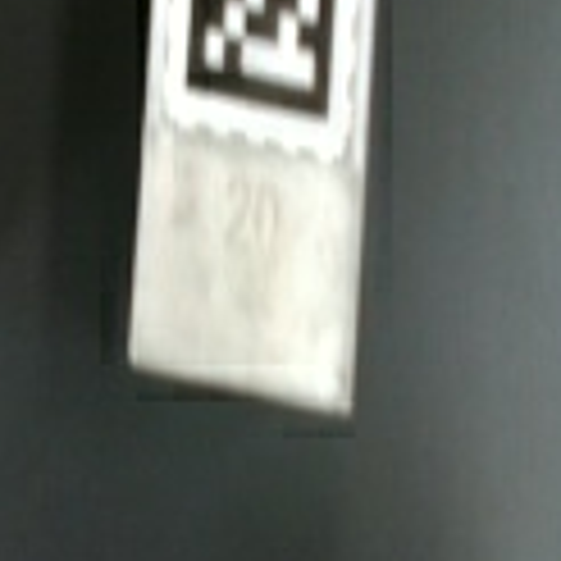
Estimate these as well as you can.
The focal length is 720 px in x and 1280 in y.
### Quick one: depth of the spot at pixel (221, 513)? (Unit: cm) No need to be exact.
12 centimetres

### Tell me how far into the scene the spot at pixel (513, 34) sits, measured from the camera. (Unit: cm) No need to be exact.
13 centimetres

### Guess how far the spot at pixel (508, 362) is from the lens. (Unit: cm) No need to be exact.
13 centimetres

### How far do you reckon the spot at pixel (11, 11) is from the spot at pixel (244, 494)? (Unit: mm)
62 millimetres

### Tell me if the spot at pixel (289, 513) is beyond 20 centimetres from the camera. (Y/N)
N

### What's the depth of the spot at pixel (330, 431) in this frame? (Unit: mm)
127 millimetres

